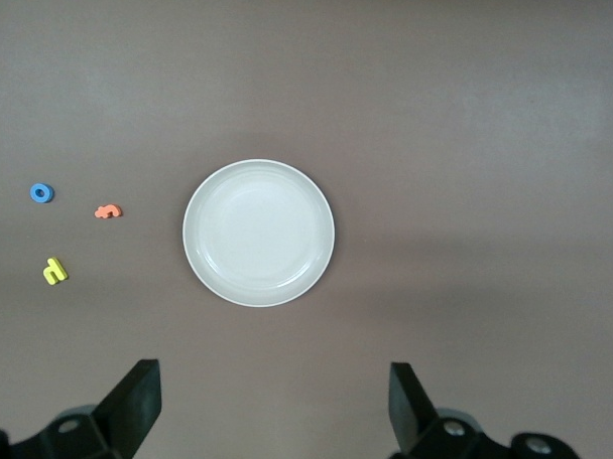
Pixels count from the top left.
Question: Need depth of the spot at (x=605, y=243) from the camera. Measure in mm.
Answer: 568 millimeters

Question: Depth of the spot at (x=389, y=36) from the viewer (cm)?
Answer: 49.9 centimeters

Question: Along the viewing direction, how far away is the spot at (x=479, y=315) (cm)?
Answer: 57.9 centimeters

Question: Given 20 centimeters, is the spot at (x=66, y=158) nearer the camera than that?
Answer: No

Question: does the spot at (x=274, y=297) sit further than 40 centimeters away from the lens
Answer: Yes

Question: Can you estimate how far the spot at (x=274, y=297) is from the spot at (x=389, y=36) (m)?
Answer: 0.378 meters

